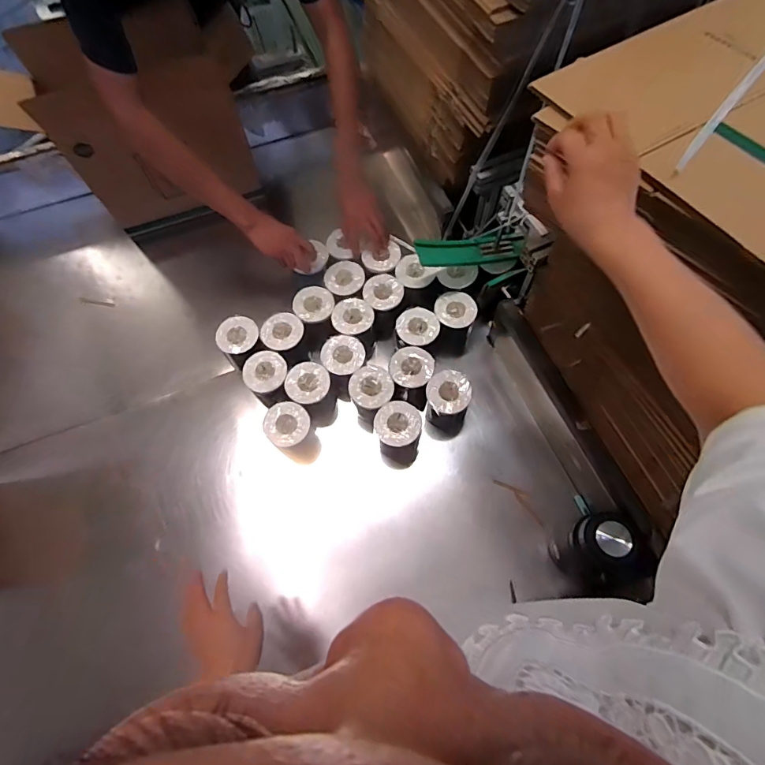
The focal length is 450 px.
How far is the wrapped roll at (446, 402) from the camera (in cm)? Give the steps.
Opposite edges: (449, 369), (449, 435)
True size ≈ 14.7 cm
Size in pixels = 435 - 369 = 66 px
Distance from the camera = focal length · true size / size in pixels = 450 · 14.7 / 66 = 100.2 cm
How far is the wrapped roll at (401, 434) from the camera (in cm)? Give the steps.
Opposite edges: (397, 400), (397, 468)
True size ≈ 14.9 cm
Size in pixels = 468 - 400 = 68 px
Distance from the camera = focal length · true size / size in pixels = 450 · 14.9 / 68 = 98.6 cm
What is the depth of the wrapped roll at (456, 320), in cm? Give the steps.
Opposite edges: (456, 291), (456, 356)
True size ≈ 15.7 cm
Size in pixels = 356 - 291 = 65 px
Distance from the camera = focal length · true size / size in pixels = 450 · 15.7 / 65 = 108.7 cm
